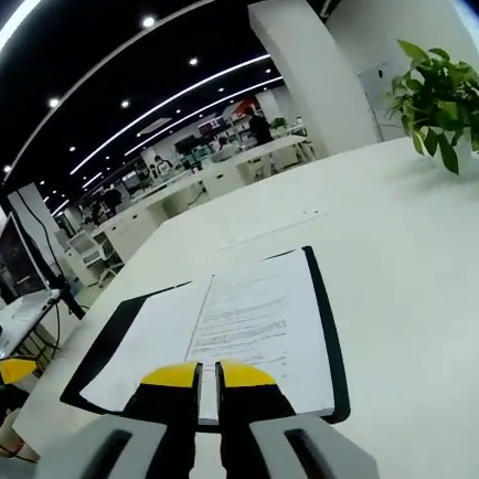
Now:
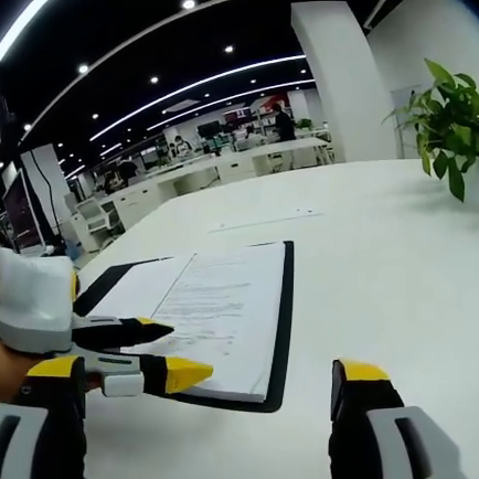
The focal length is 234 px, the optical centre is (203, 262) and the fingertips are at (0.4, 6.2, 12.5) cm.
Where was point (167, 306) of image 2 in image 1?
[202, 337]
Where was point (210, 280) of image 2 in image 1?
[240, 302]
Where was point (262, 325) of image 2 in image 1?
[310, 338]
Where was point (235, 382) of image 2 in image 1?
[304, 402]
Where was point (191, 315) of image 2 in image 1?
[232, 342]
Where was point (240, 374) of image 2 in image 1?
[306, 393]
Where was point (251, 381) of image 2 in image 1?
[318, 398]
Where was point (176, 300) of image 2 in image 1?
[210, 329]
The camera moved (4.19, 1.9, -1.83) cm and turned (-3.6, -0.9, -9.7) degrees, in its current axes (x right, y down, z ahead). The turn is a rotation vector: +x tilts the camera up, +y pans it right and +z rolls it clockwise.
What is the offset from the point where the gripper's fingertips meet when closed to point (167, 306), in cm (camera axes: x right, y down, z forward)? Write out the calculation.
In image 1: (202, 337)
Lens distortion: small
With the camera's turn undone = (202, 337) rotated by (3.6, 0.9, 9.7) degrees = (194, 320)
Shift in x = 194 - 167 = 27 px
Pixels from centre = 194 - 203 = -9 px
Depth = (focal length * move right - pixels from centre * move ahead) / shift = (234 * 4.19 - (-9) * (-1.83)) / 27 = (980.46 - 16.47) / 27 = 963.99 / 27 = 35.7 cm
Right of the camera: about -5.7 cm
Down from the camera: about 6.8 cm
From the fingertips = (right, down, depth) - fingertips = (-5.7, 6.8, 35.7) - (0.4, 6.2, 12.5) = (-6.1, 0.6, 23.2) cm
Would closing now pinch that exact spot? no
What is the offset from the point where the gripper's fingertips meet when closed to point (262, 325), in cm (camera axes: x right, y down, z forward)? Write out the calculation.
In image 1: (310, 338)
Lens distortion: too large to triangulate
Depth: about 25.6 cm
Right of the camera: about 6.7 cm
Down from the camera: about 7.2 cm
From the fingertips = (right, down, depth) - fingertips = (6.7, 7.2, 25.6) - (0.4, 6.2, 12.5) = (6.3, 1.0, 13.1) cm
Would closing now pinch that exact spot? no
